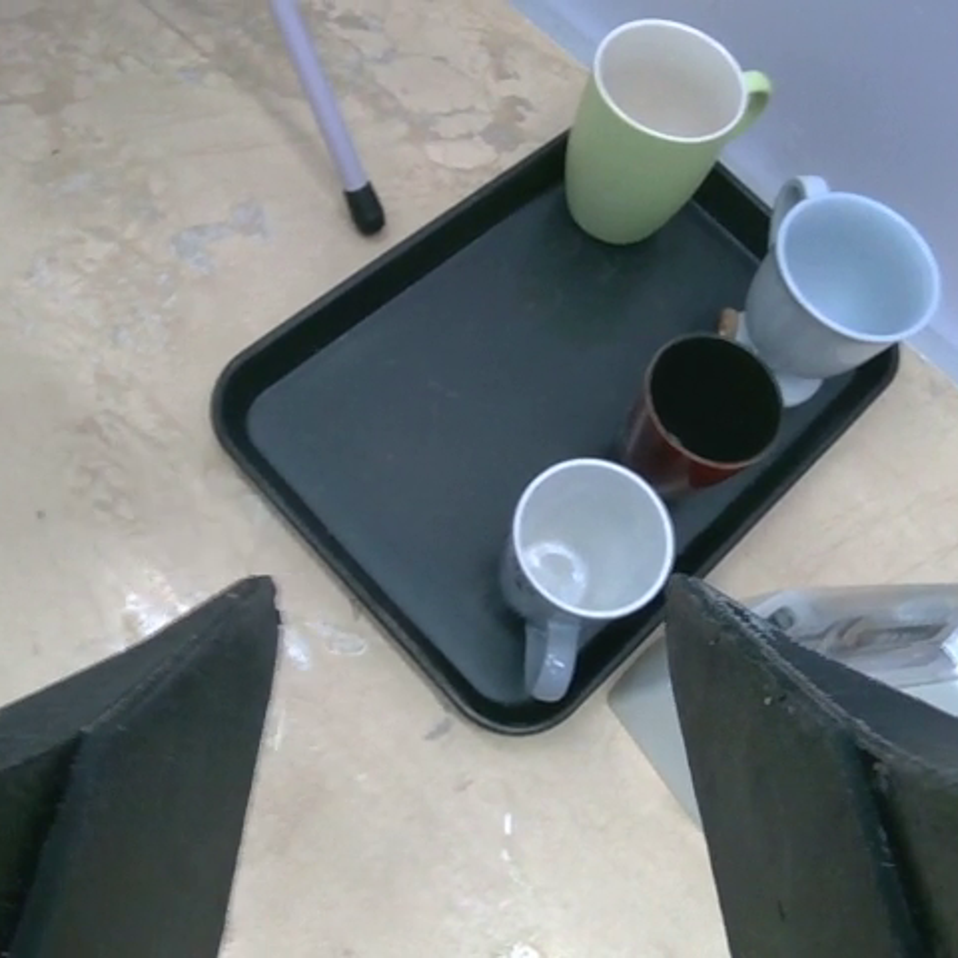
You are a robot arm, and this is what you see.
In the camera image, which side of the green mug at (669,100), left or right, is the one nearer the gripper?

left

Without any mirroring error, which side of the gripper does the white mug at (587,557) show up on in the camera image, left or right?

right

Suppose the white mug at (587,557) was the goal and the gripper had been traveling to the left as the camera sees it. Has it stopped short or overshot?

overshot

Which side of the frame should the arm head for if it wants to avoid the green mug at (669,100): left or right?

left

